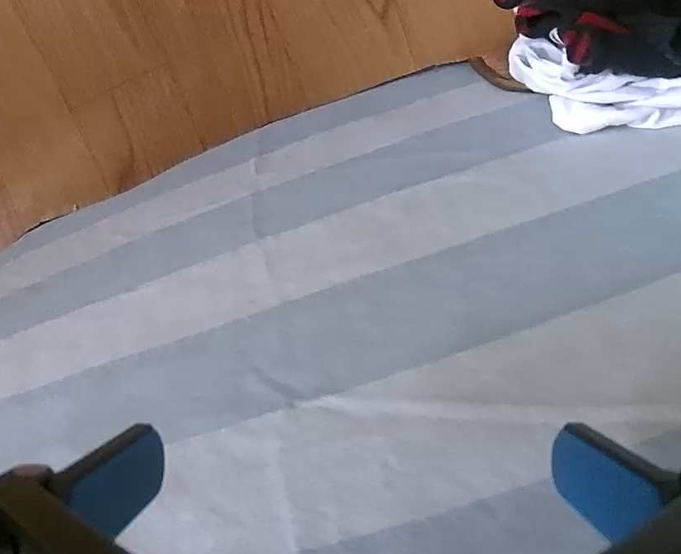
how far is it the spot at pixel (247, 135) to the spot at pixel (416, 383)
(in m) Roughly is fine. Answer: Around 0.30 m.
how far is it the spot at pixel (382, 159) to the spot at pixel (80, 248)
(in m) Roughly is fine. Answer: Around 0.22 m.
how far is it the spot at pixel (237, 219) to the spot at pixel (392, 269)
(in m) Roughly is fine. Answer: Around 0.12 m.
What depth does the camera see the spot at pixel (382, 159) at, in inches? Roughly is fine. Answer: About 14 in from the camera.
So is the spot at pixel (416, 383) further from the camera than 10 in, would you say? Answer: No.
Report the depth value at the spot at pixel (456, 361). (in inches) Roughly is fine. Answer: 9 in.
